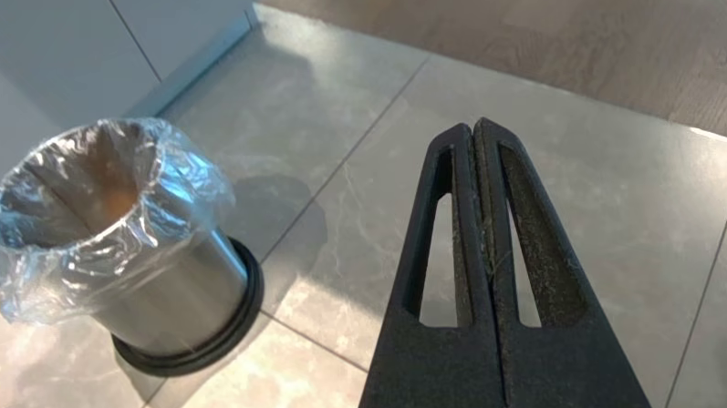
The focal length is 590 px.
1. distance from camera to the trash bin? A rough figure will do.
Depth: 602 millimetres.
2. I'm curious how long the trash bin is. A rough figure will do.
About 345 millimetres.
